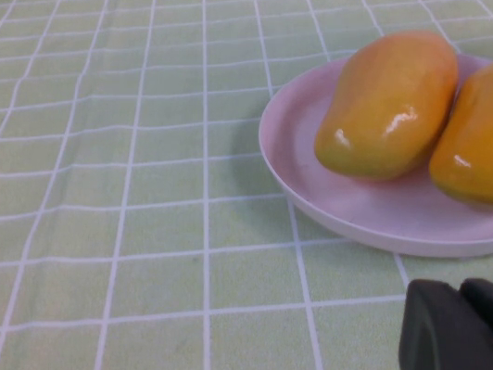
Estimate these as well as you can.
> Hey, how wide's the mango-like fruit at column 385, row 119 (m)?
I'd estimate 0.063m.
